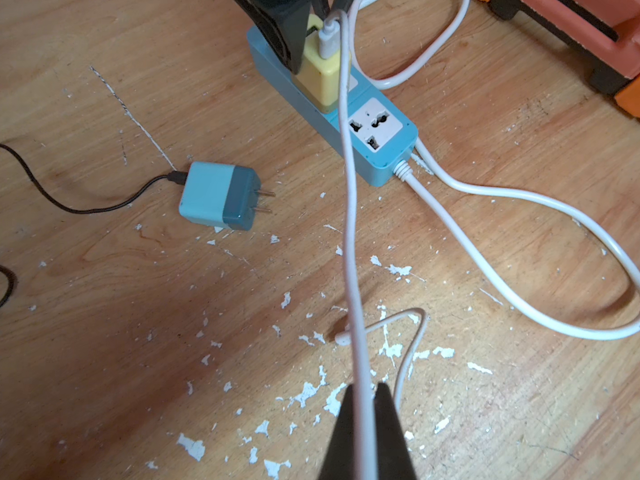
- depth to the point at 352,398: 86mm
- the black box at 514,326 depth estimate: no black box in view
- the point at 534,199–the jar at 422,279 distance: not in the image
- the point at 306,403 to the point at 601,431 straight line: 215mm
